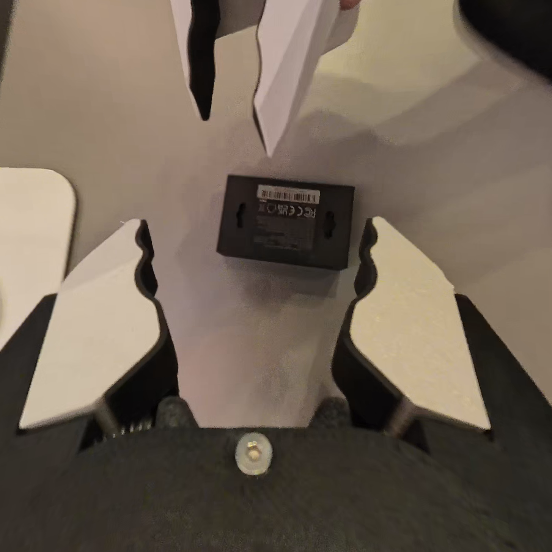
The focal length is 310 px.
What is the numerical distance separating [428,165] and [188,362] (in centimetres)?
21.7

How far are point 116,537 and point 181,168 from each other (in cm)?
21.7

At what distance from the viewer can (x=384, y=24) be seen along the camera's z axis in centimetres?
22.1

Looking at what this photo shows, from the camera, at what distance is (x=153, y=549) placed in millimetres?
43

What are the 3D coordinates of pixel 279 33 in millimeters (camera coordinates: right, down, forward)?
(1, -87, 100)

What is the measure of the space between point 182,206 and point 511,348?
9.36 inches

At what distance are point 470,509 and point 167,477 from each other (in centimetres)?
4.4

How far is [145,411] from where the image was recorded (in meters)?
0.072

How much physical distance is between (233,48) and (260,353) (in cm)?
23.4

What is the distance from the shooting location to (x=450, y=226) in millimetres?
214

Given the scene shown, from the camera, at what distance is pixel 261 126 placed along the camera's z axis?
0.127 metres

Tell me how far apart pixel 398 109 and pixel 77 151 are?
9.73 inches

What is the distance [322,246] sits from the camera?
7.56 inches

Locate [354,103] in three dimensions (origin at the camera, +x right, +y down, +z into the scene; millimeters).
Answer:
(58, -131, 219)

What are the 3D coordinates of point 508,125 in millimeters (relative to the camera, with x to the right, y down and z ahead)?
(163, -108, 216)

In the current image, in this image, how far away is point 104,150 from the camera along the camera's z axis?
0.220 m

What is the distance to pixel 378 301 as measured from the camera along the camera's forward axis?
0.086 meters

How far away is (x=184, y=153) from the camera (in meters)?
0.219
